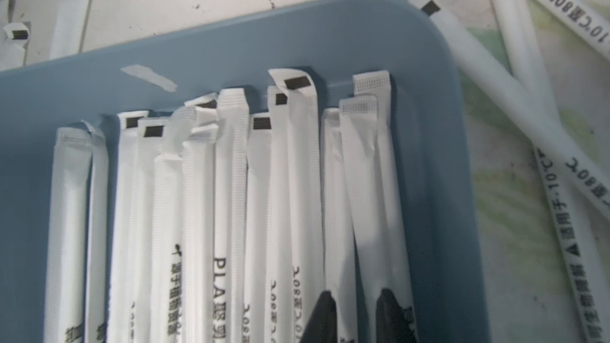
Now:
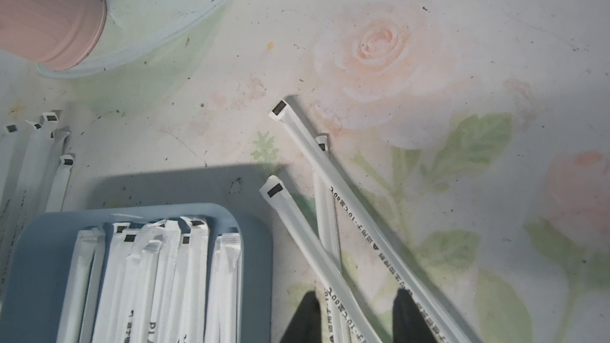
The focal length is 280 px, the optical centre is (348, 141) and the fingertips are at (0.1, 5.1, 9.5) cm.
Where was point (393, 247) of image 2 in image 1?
out of view
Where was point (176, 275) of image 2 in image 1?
[251, 180]
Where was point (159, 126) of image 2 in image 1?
out of view
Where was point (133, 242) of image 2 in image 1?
[161, 137]
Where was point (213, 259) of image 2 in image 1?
[327, 142]
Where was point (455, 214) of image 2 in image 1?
out of view
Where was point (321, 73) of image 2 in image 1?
out of view
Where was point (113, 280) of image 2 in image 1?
[134, 201]
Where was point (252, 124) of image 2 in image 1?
out of view
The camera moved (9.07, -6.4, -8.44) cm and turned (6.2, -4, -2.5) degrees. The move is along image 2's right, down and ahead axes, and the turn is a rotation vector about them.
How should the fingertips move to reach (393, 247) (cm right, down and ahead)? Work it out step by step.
Same point in image 1: out of view, so can't triangulate
Depth ≈ 17.6 cm
Right of the camera ≈ 2.8 cm
Down from the camera ≈ 6.2 cm
Offset = (right, down, depth) − fingertips = (2.8, 6.2, 17.6) − (0.1, 5.1, 9.5) = (2.7, 1.1, 8.1) cm
Would closing now pinch that exact spot? no
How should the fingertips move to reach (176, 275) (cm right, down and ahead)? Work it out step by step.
Same point in image 1: (251, 180)
Lens distortion: small
With the camera's turn undone = (251, 180) rotated by (-6.2, 4, 2.5) degrees = (268, 206)
Parallax in x = 268 − 176 = 92 px
Pixels from centre = 268 − 348 = -80 px
Depth = (focal length × move right − pixels from centre × move ahead) / parallax = (280 × 9.07 − (-80) × (-8.44)) / 92 = (2539.6 − 675.2) / 92 = 1864.4 / 92 = 20.3 cm
Right of the camera ≈ -12.6 cm
Down from the camera ≈ 9.0 cm
Offset = (right, down, depth) − fingertips = (-12.6, 9.0, 20.3) − (0.1, 5.1, 9.5) = (-12.7, 3.9, 10.8) cm
Would closing now pinch that exact spot? no
